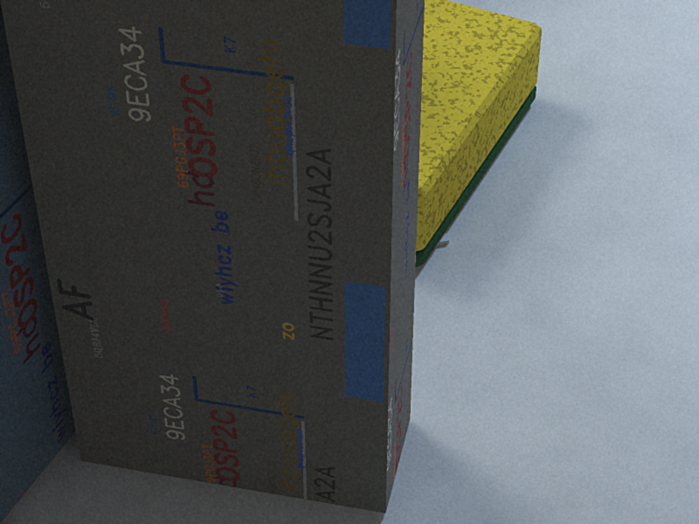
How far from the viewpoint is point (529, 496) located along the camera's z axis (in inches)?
18.15

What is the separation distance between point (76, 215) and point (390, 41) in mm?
102

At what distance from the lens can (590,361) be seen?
501 millimetres

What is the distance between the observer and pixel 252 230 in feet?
1.291

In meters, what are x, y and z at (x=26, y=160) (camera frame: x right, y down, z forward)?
(-0.082, -0.026, 0.407)

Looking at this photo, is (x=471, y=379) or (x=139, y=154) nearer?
(x=139, y=154)

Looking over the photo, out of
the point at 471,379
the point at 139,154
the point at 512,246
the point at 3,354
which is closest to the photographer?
the point at 139,154

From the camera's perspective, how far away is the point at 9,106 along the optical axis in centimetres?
39.2

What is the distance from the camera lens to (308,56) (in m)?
0.355

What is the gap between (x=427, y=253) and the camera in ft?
1.745

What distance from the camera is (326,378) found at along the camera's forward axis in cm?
42.3

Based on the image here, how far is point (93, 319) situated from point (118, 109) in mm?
74

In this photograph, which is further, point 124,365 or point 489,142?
point 489,142

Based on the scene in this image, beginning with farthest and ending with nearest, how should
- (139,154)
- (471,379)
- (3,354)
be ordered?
1. (471,379)
2. (3,354)
3. (139,154)

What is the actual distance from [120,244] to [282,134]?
0.201ft

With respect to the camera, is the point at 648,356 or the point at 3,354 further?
the point at 648,356

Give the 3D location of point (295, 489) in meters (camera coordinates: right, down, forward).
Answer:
(-0.015, 0.065, 0.457)

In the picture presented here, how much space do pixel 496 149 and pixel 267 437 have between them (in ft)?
0.566

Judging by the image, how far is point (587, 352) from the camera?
504 mm

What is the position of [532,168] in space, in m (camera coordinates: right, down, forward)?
(0.065, -0.034, 0.572)

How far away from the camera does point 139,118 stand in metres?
0.377

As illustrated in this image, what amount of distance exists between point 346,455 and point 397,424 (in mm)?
18

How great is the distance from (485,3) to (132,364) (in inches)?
10.94
